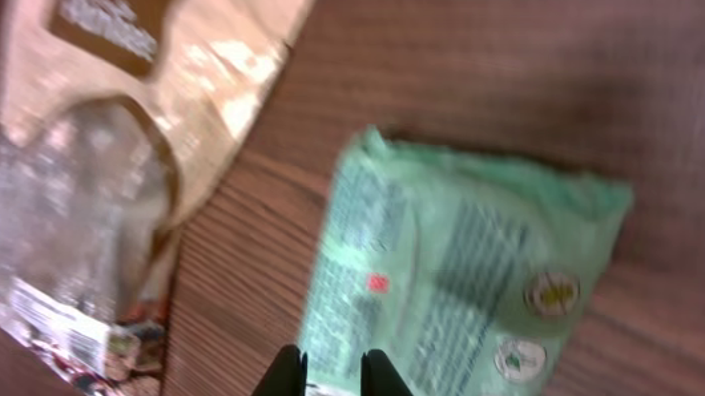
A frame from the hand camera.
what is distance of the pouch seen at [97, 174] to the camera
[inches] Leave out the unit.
6.8

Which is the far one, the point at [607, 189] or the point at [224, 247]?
point at [224, 247]

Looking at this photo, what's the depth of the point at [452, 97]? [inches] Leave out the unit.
5.4

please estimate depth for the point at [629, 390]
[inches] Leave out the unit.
4.7

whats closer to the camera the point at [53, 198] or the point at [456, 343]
point at [456, 343]

